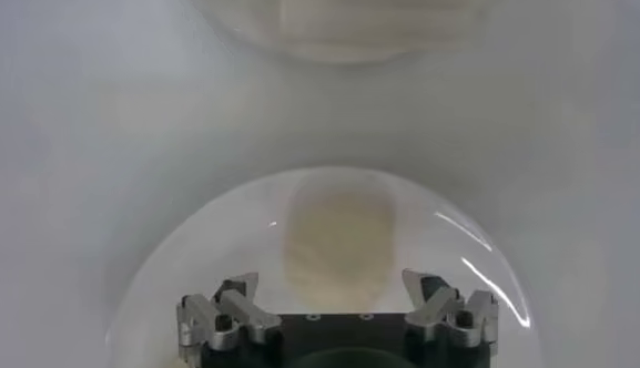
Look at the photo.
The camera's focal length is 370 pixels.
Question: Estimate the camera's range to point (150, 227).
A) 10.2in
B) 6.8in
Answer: A)

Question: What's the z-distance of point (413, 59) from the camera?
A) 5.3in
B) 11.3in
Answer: B)

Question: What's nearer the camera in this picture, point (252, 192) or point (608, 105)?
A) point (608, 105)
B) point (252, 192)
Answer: B)

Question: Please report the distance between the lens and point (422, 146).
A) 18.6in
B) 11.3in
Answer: B)

